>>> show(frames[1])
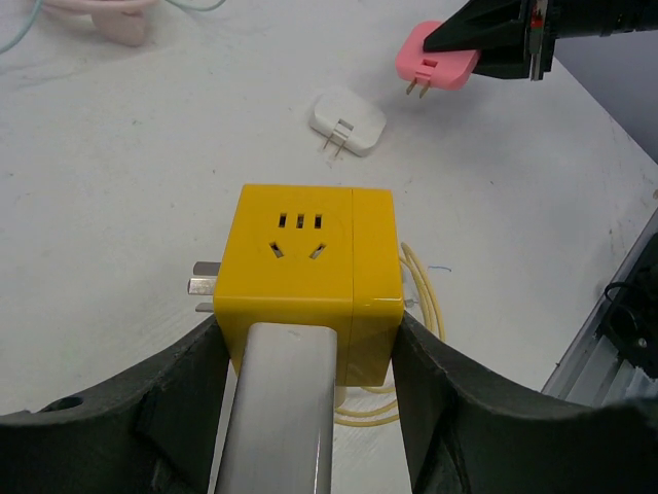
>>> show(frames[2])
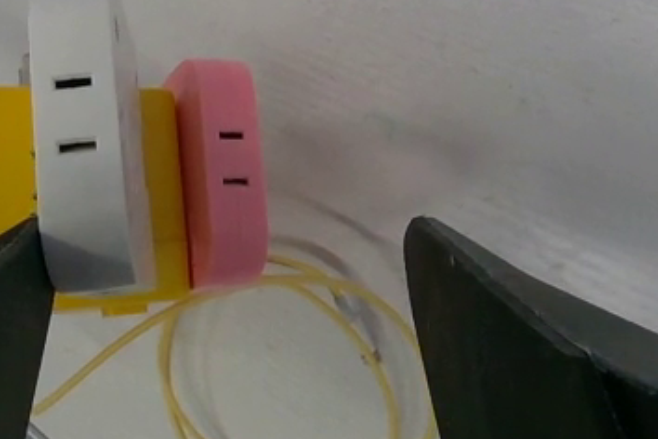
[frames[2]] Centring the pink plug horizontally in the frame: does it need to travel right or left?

right

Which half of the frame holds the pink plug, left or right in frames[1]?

right

